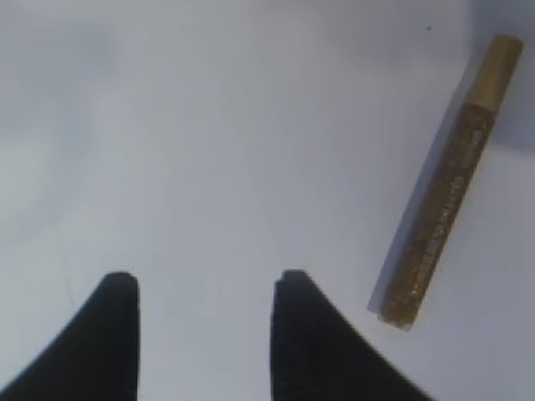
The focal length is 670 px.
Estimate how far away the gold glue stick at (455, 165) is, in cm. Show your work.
Physical size: about 12.9 cm
Edge pixels: (392, 323), (508, 37)
Size in the image = sqrt((508 - 392)^2 + (323 - 37)^2) = 309 px
Depth = focal length * physical size / size in the image = 670 * 12.9 / 309 = 28.0 cm
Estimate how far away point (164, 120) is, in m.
0.277
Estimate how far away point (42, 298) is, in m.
0.276
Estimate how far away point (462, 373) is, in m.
0.295
